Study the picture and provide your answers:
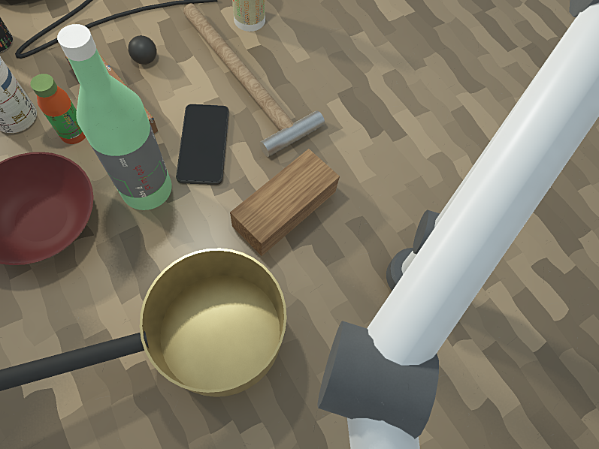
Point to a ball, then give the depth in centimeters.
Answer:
(142, 49), 78.5 centimeters

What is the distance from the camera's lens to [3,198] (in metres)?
0.689

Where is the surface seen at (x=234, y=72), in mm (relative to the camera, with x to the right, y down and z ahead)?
(-111, -258, 809)

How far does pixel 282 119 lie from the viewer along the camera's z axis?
0.764 meters

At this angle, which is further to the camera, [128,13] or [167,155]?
[128,13]

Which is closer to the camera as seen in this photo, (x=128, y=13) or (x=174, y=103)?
(x=174, y=103)

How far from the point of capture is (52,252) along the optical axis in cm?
65.3

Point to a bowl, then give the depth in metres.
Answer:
[40, 206], 0.699 metres

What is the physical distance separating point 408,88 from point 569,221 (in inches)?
13.42

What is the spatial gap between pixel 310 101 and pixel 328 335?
39.5 centimetres

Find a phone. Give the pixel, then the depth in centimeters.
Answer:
[203,145], 75.4 centimeters

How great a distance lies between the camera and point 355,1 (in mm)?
917

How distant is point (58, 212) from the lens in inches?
27.44

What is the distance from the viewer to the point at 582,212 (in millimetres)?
759

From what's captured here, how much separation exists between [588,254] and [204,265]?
57.4 centimetres

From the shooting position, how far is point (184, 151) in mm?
748

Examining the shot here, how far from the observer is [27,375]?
1.643 feet

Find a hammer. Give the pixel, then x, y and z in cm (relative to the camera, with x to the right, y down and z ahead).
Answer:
(255, 89), at (-7.2, -22.2, 78.6)

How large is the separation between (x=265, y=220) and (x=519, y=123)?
1.422 feet

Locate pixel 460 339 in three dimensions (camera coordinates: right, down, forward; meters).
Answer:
(0.223, 0.160, 0.662)
